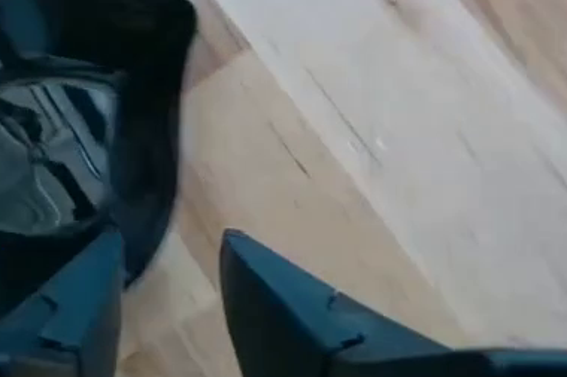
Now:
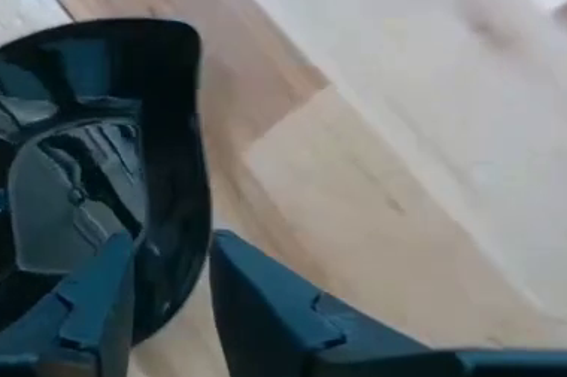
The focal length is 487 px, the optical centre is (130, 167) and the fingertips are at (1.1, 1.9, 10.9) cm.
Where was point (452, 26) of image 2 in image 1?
[366, 0]
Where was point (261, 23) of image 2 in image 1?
out of view
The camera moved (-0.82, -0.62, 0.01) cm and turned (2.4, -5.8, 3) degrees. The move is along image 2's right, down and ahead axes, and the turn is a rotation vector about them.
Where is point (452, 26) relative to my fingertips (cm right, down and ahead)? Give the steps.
Match in image 1: (366, 0)
Lens distortion: small
With the camera's turn undone = (366, 0) rotated by (-2.4, 5.8, -3) degrees = (417, 0)
Parallax in x = 417 − 452 = -35 px
Pixels from centre = 417 − 130 = 287 px
Depth = (focal length × move right − pixels from centre × move ahead) / parallax = (487 × (-0.82) − 287 × 0.01) / (-35) = (-399.34 − 2.87) / (-35) = -402.21 / (-35) = 11.5 cm
Right of the camera = (x − centre x) × depth / focal length = (452 − 130) × 11.5 / 487 = 7.6 cm
Down from the camera = (y − centre y) × depth / focal length = (26 − 167) × 11.5 / 487 = -3.3 cm
Offset = (right, down, depth) − fingertips = (7.6, -3.3, 11.5) − (1.1, 1.9, 10.9) = (6.5, -5.2, 0.6) cm
Is that point where the fingertips would close? no
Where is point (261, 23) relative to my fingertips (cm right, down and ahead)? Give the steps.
Match in image 1: out of view, so can't triangulate
Depth ≈ 13.1 cm
Right of the camera = (x − centre x) × depth / focal length = (261 − 130) × 13.1 / 487 = 3.5 cm
Down from the camera = (y − centre y) × depth / focal length = (23 − 167) × 13.1 / 487 = -3.9 cm
Offset = (right, down, depth) − fingertips = (3.5, -3.9, 13.1) − (1.1, 1.9, 10.9) = (2.4, -5.8, 2.2) cm
Is that point where the fingertips would close? no
